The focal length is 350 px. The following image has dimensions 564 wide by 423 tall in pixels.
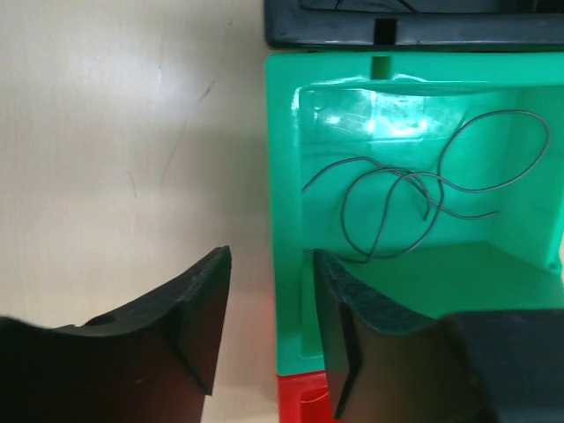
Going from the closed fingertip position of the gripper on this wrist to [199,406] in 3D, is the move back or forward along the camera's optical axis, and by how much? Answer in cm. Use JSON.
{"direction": "back", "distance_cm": 5.1}

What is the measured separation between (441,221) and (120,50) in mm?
201

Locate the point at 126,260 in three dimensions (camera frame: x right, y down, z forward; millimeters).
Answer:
(-89, 25, 193)

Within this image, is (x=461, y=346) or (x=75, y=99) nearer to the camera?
(x=461, y=346)

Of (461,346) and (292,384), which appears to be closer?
(461,346)

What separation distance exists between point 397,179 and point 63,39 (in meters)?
0.180

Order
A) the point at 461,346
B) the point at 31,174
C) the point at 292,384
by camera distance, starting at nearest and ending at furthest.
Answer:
the point at 461,346
the point at 292,384
the point at 31,174

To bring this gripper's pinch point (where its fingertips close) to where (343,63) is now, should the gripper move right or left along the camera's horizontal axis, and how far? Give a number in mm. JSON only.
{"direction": "right", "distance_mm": 24}

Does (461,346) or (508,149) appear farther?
(508,149)

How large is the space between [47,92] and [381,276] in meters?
0.193

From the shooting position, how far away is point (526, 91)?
0.614 ft

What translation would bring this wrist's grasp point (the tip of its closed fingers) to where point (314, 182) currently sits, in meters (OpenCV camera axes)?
(0.022, -0.035, 0.041)

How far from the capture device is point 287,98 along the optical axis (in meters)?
0.108

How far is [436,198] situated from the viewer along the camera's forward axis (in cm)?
20.9

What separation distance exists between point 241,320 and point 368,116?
0.477ft

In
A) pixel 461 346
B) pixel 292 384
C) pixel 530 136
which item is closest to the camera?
pixel 461 346

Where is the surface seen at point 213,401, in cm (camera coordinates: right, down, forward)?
(-5.0, 13.1, 24.3)

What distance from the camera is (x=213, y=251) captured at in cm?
13.7

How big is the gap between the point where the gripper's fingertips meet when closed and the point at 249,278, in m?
0.067

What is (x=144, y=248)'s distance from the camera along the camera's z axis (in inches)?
7.58

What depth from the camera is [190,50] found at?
161mm

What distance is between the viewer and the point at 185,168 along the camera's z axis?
181 millimetres

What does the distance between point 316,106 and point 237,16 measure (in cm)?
5.6

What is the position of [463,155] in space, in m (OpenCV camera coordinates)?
(0.106, -0.036, 0.202)

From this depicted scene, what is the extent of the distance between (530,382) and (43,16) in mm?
198

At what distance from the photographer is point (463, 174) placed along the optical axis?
207mm

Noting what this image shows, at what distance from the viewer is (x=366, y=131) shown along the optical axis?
7.32 inches
